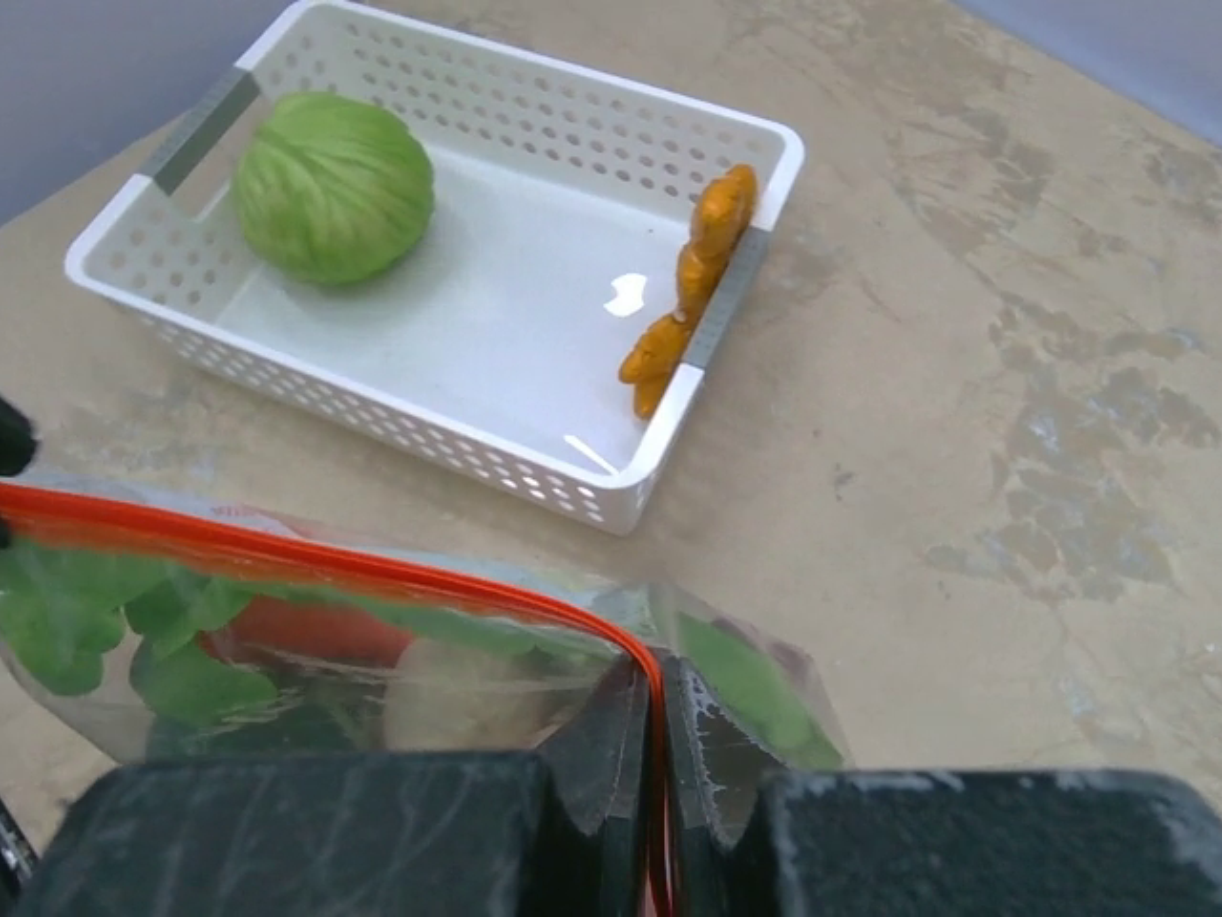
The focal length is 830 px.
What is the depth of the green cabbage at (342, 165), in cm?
41.3
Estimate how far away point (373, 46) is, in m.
0.465
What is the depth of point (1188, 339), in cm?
44.5
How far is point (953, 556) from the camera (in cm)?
39.6
